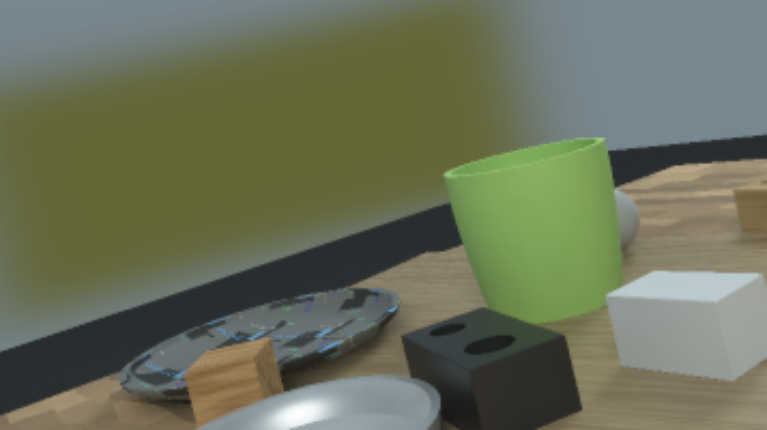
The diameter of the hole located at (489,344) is 2 cm.
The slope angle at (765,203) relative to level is 90°.
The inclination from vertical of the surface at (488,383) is 0°.
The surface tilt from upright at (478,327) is 89°.
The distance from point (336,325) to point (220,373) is 16 cm.
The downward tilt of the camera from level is 7°.
